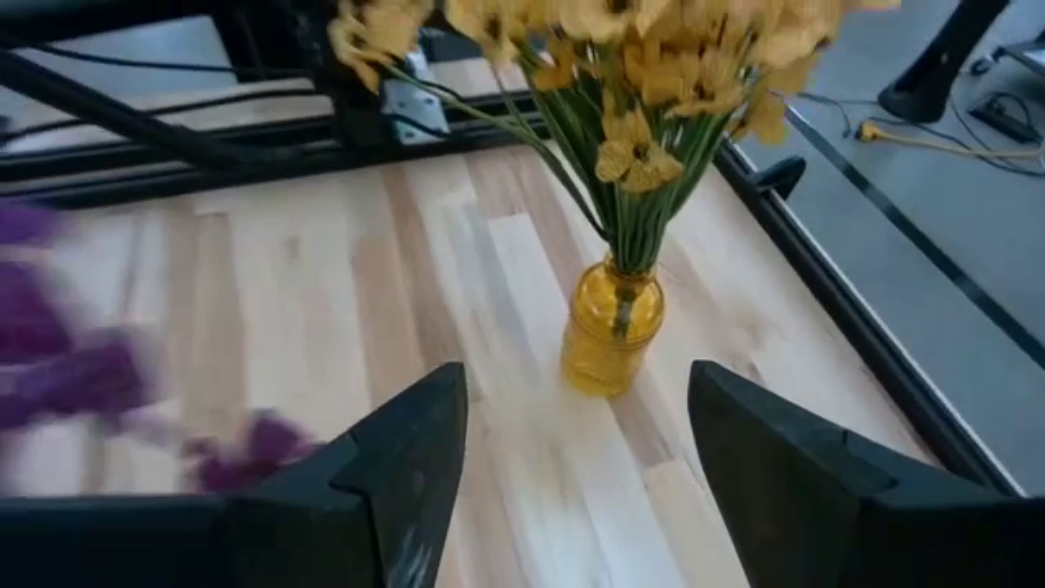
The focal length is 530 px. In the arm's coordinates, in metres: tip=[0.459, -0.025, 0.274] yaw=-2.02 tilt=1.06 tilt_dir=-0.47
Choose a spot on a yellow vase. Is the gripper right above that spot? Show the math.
Yellow vase: at (618, 301)
Where the gripper would land: below the picture
Offset right in the picture ≈ 0.055 m
Offset up in the picture ≈ 0.167 m
Picture right, in the arm's axes = (cos(yaw), sin(yaw)) = (cos(-2.02), sin(-2.02)) = (-0.434, -0.901)
Picture up, in the arm's axes = (-sin(yaw), cos(yaw)) = (0.901, -0.434)
Move = offset right × picture right + offset up × picture up = 0.055 × (-0.434, -0.901) + 0.167 × (0.901, -0.434) = (0.127, -0.122) m
Goal = tip + move = (0.459, -0.025) + (0.127, -0.122) = (0.586, -0.147) m
Distance to move = √(0.127² + (-0.122)²) = 0.176 m
Lined up (within 0.02 m)? 0.176 ≥ 0.02, so no
